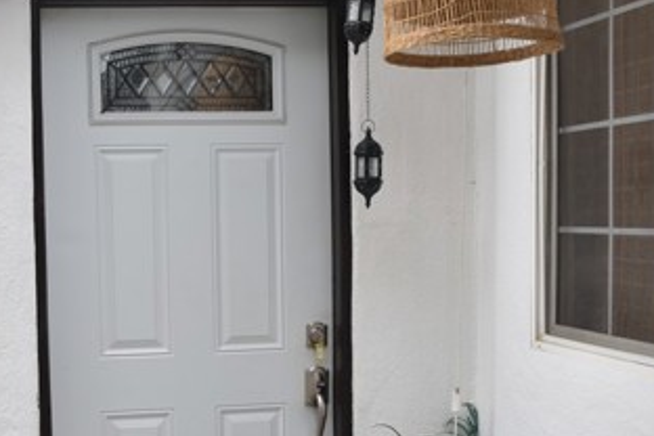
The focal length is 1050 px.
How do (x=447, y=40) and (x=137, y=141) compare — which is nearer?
(x=447, y=40)

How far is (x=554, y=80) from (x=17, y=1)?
1753 millimetres

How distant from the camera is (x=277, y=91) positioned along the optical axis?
3758 millimetres

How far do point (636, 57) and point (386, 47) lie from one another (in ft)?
2.82

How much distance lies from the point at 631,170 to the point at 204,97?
145cm

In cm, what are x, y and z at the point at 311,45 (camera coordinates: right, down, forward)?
(-6, -61, 379)

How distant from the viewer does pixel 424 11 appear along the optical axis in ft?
8.14

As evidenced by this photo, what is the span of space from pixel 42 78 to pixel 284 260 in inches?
41.4

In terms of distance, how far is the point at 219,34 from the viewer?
3.70 meters

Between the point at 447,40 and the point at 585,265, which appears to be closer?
the point at 447,40

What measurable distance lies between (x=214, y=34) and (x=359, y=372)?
129 cm

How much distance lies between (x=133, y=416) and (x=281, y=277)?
723mm

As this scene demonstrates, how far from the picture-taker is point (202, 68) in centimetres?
371

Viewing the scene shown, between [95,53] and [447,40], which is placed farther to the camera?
[95,53]

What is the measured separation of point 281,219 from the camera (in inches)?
148

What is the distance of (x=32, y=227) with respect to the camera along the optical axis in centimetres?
343

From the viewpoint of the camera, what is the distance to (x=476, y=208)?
3.82 m

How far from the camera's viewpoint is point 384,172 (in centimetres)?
375

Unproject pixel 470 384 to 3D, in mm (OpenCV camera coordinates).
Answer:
(516, 605, 3845)

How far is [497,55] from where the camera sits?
9.18ft

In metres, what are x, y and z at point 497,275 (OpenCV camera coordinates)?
(0.58, 0.20, 3.67)
